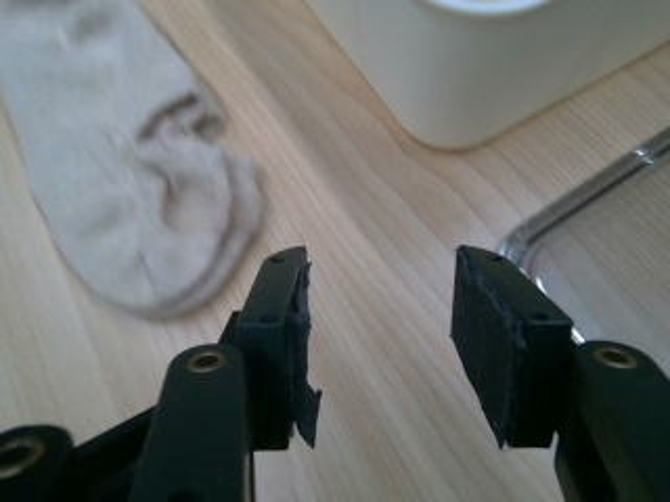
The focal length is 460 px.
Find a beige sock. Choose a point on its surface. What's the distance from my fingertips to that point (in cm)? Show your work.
Where the fingertips would meet: at (378, 277), depth ~ 11.2 cm
Beige sock: at (147, 199), depth ~ 19.6 cm
Forward = object depth - fingertip depth = 19.6 - 11.2 = 8.4 cm
Right of the fingertips ~ -9.3 cm
Down from the fingertips ~ -2.8 cm
Distance = sqrt(forward**2 + right**2 + down**2) = sqrt(8.4**2 + (-9.3)**2 + (-2.8)**2) = 12.8 cm
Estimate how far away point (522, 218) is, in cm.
18.0
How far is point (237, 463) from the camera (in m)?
0.049
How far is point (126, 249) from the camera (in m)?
0.187
